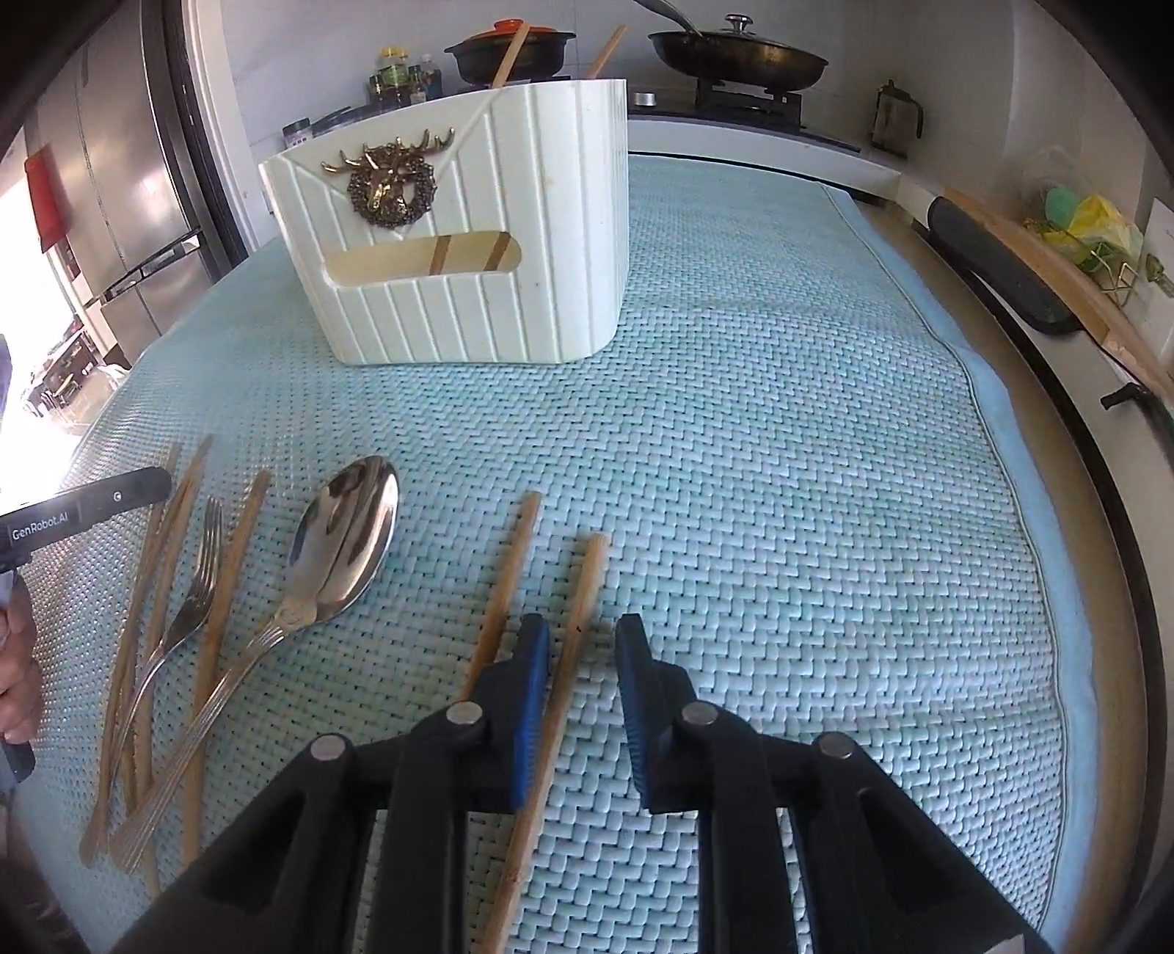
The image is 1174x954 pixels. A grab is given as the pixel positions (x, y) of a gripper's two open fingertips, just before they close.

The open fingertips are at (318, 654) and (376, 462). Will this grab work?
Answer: No

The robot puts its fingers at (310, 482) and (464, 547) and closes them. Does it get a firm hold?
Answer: Yes

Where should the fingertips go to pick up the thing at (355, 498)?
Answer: [[293, 531], [404, 585]]

